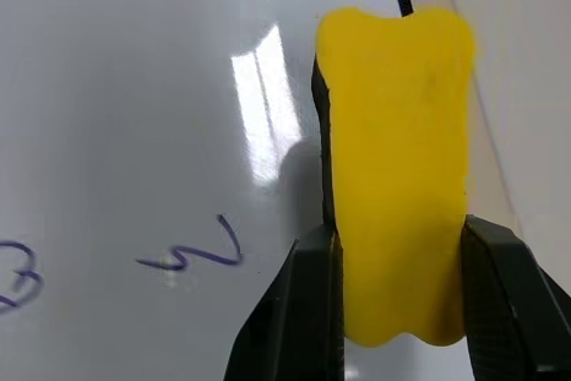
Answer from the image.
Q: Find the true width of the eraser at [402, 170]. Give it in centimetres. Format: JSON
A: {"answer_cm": 2.6}
